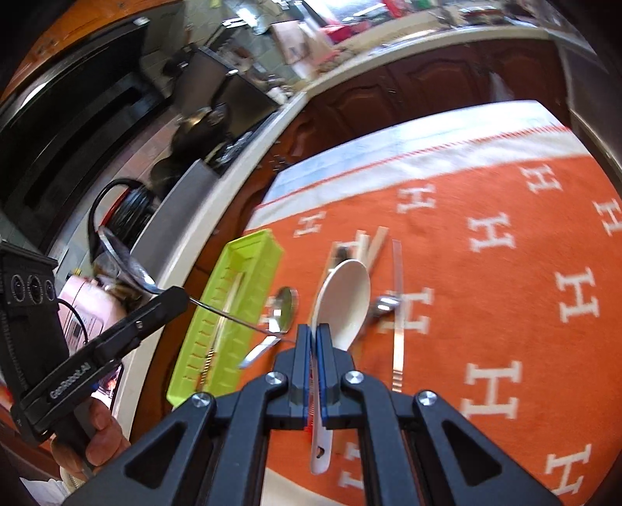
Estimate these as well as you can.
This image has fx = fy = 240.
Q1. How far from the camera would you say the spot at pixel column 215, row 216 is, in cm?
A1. 50.0cm

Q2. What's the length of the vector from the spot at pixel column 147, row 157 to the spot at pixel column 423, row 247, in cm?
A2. 113.9cm

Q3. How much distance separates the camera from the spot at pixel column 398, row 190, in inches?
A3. 11.8in

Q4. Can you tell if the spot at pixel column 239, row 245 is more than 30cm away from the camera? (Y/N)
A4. Y

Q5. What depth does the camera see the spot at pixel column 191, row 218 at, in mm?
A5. 508mm

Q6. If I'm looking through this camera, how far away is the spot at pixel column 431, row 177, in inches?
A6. 10.8in

